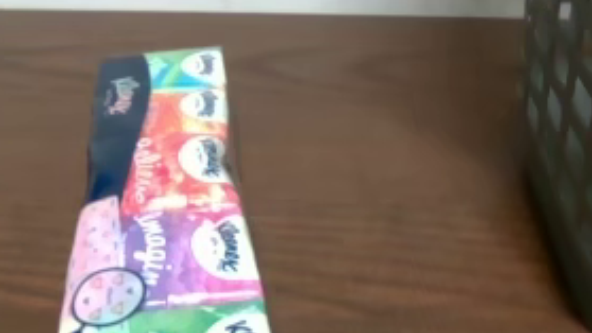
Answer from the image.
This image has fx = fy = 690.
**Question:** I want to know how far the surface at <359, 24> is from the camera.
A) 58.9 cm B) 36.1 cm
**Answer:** A)

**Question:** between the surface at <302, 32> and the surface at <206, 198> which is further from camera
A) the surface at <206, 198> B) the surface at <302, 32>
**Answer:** B)

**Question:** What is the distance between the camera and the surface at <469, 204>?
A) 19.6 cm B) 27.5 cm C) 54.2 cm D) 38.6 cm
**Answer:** D)

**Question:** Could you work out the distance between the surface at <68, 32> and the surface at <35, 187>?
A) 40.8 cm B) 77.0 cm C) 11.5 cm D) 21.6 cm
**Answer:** D)

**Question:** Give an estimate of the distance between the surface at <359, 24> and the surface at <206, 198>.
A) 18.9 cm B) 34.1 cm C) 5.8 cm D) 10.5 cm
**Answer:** B)

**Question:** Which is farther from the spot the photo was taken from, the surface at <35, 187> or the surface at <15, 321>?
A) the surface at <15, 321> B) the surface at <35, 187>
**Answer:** B)

